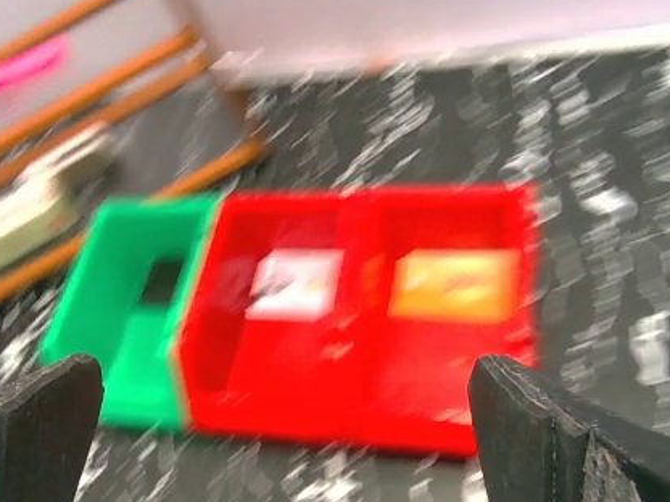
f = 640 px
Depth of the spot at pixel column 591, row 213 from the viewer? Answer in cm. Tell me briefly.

About 50.8 centimeters from the camera.

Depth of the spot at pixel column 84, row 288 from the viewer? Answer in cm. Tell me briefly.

About 52.1 centimeters from the camera.

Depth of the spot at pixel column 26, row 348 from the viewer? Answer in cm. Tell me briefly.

About 59.5 centimeters from the camera.

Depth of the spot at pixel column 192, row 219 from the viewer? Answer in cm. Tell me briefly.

About 53.2 centimeters from the camera.

